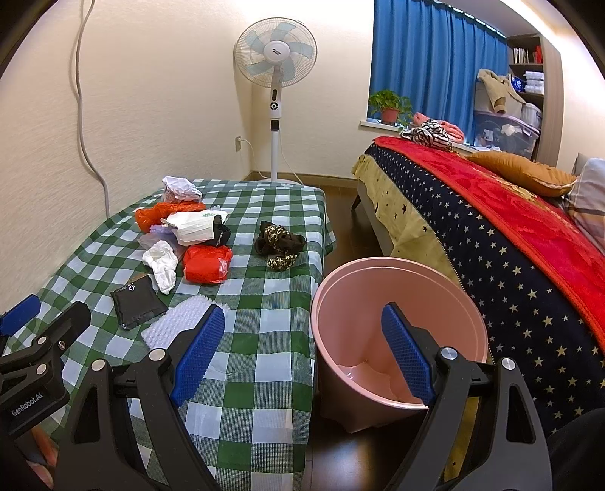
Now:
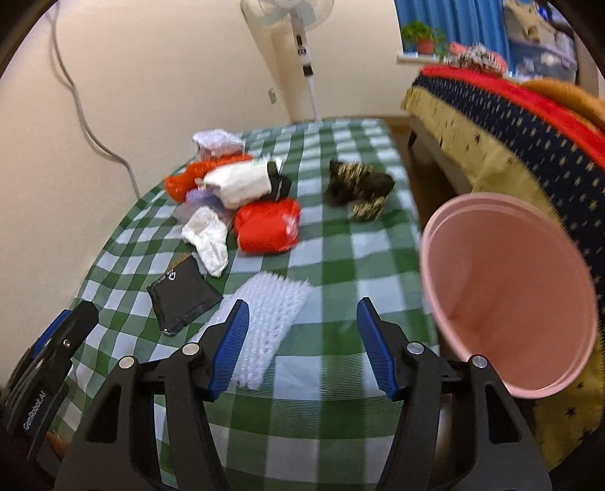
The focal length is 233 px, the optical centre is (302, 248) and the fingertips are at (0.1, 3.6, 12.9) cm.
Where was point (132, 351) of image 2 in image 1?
[93, 338]
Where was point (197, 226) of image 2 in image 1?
[155, 254]
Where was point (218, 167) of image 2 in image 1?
[178, 212]
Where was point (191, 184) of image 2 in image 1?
[156, 219]
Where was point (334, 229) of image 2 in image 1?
[254, 273]
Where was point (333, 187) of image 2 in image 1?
[259, 242]
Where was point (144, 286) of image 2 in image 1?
[107, 291]
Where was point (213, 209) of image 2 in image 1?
[170, 244]
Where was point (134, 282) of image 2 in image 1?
[98, 287]
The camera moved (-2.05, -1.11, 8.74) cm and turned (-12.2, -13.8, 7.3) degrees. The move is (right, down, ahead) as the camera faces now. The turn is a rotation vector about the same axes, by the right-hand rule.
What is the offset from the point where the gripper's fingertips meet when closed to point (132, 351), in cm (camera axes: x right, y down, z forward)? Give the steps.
Match in image 1: (93, 338)
Lens distortion: too large to triangulate
Depth: about 16.9 cm
Right of the camera: about -16.9 cm
Down from the camera: about 10.3 cm
Offset = (right, down, depth) - fingertips = (-16.9, 10.3, 16.9) - (0.1, 3.6, 12.9) = (-17.0, 6.7, 4.0) cm
Between the fingers? no
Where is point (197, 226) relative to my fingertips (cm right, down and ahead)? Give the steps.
Match in image 1: (155, 254)
Lens distortion: too large to triangulate
Depth: about 24.6 cm
Right of the camera: about -12.0 cm
Down from the camera: about -2.5 cm
Offset = (right, down, depth) - fingertips = (-12.0, -2.5, 24.6) - (0.1, 3.6, 12.9) = (-12.1, -6.1, 11.7) cm
Between the fingers? no
